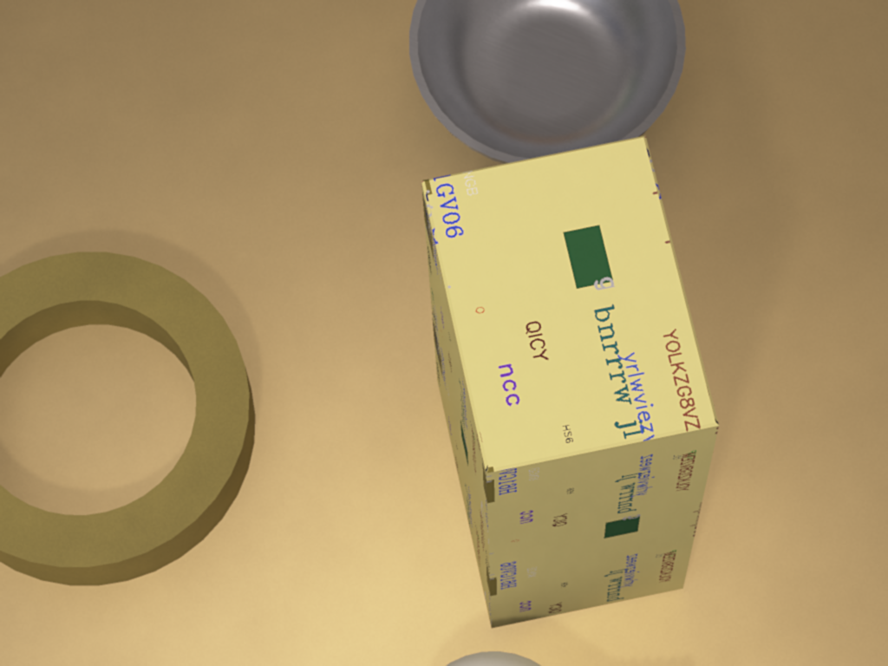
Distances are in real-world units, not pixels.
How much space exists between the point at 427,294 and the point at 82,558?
0.153 metres

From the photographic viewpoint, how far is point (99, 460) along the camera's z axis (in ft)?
3.167

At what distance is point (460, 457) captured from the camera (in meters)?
0.910

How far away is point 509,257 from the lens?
0.796 metres

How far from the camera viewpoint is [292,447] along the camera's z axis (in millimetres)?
965

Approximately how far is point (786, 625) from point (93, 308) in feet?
0.848

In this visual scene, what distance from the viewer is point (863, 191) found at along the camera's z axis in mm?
992

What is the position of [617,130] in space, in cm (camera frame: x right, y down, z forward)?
(6.1, -7.1, 99.0)

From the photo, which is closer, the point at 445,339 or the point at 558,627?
the point at 445,339

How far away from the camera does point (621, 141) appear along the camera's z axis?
31.79 inches

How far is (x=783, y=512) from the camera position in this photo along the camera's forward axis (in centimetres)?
95.3

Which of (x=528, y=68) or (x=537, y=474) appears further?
(x=528, y=68)

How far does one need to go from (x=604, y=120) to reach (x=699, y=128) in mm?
34

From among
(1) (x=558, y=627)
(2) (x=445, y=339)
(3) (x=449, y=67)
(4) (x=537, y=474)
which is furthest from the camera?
(3) (x=449, y=67)

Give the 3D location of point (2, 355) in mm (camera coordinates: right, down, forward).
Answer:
(-151, 8, 967)

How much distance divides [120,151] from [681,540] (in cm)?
25.9

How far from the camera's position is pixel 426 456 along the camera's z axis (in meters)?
0.963
